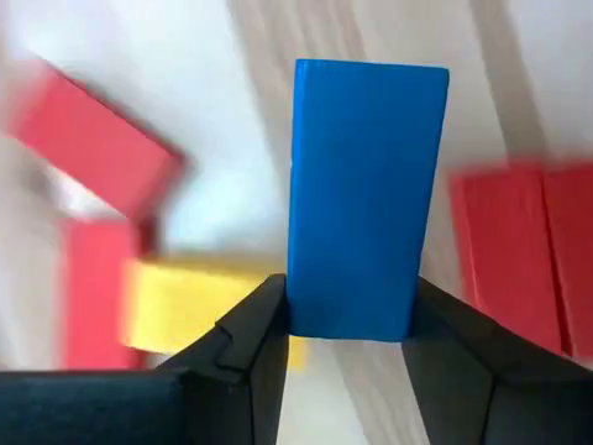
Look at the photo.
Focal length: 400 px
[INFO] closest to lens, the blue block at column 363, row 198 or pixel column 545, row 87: The blue block at column 363, row 198.
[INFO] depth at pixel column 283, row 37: 6.3 in.
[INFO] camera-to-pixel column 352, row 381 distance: 6.4 in.
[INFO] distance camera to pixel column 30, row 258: 6.6 in.
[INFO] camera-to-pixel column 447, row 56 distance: 6.1 in.
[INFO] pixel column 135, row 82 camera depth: 6.4 in.
